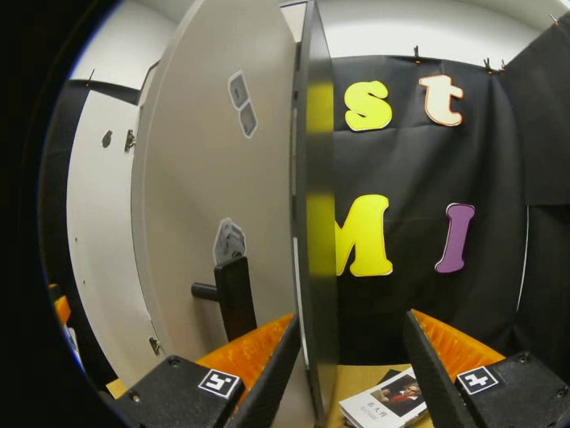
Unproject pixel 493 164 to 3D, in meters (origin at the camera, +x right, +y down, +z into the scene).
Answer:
(0.855, -0.273, 0.724)

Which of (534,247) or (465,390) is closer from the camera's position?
(465,390)

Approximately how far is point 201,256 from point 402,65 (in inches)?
48.07

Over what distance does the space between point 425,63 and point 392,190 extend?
80.3 cm

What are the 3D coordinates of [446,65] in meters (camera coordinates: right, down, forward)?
(0.715, -0.893, 0.772)

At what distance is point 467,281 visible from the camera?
2.447ft

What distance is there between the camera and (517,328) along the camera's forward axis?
0.553m

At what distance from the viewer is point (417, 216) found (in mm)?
819

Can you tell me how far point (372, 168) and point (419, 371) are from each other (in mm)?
875

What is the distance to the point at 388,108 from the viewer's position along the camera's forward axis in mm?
856

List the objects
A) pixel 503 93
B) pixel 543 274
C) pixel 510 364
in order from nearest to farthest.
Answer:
pixel 510 364, pixel 543 274, pixel 503 93

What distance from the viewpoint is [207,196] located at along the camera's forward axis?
0.177m

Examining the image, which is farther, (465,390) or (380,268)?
(380,268)

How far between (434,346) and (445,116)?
107.2 centimetres

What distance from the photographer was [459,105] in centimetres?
76.9

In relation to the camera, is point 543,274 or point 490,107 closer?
point 543,274

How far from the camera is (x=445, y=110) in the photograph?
2.581 ft

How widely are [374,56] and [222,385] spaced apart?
4.269ft

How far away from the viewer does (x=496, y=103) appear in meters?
0.700

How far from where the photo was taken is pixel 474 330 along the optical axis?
0.702 m

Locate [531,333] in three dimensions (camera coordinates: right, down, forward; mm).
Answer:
(972, 559, 448)

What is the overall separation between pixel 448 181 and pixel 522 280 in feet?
2.086

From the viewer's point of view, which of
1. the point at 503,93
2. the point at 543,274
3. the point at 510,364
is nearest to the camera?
the point at 510,364
